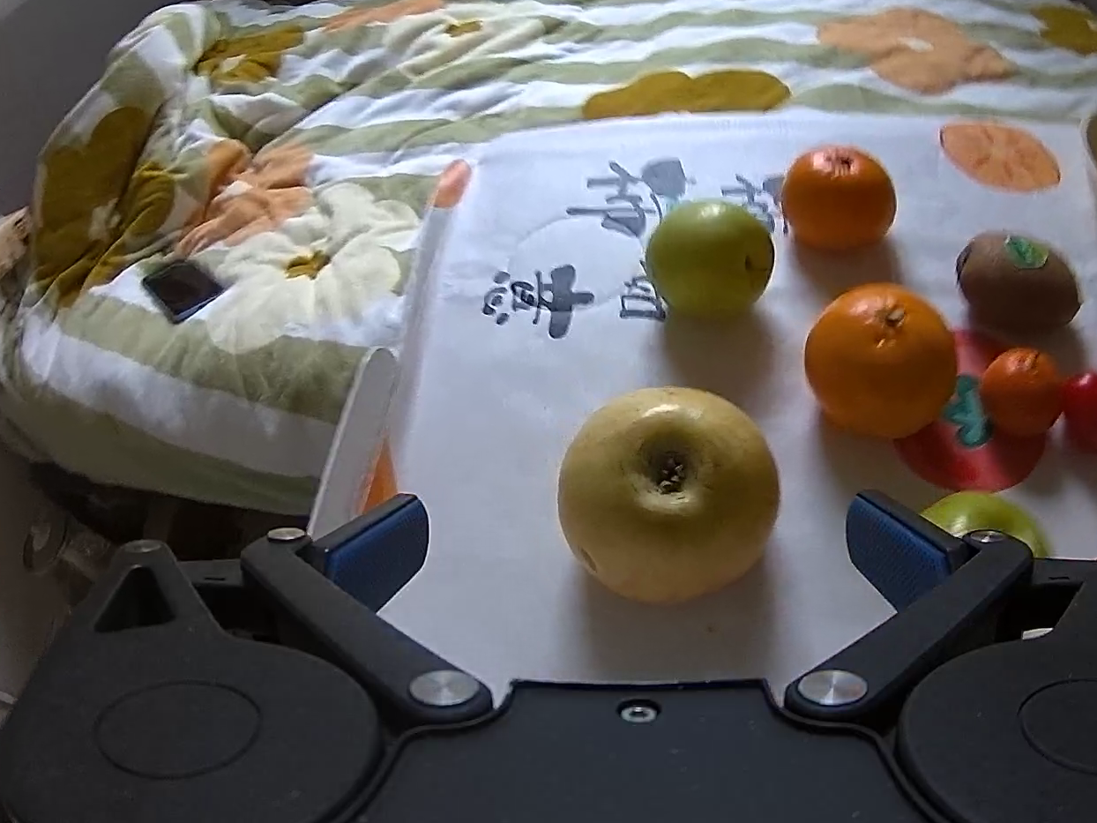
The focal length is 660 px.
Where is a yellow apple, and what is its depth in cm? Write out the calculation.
Pixel: (667, 484)
Endpoints: (558, 495), (779, 495)
Apparent size = 779 - 558 = 221 px
Actual size ≈ 6.8 cm
Distance = focal length · actual size / apparent size = 660 · 6.8 / 221 = 20.3 cm
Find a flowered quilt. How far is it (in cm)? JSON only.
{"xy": [279, 145], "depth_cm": 83.9}
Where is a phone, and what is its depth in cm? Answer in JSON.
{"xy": [176, 285], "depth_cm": 65.7}
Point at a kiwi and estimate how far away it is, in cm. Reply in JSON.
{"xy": [1014, 281], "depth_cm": 25.3}
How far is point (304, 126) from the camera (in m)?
0.860
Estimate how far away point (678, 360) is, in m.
0.284
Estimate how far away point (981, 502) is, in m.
0.182
